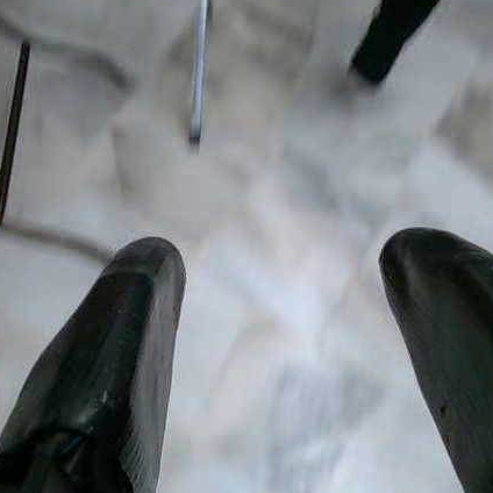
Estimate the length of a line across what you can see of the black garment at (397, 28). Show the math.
Real size ≈ 7.4 cm
Opposite edges: (377, 14), (410, 37)
Apparent size = √((410 − 377)² + (37 − 14)²) = 40 px
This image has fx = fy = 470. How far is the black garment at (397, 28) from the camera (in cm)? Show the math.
Depth = focal length × real size ÷ apparent size = 470 × 7.4 ÷ 40 = 87.0 cm
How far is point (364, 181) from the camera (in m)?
0.977
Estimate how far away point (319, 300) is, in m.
0.848
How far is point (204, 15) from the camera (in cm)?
85.2
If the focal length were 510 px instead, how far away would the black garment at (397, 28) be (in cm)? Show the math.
Depth = focal length × real size ÷ apparent size = 510 × 7.4 ÷ 40 = 94.3 cm
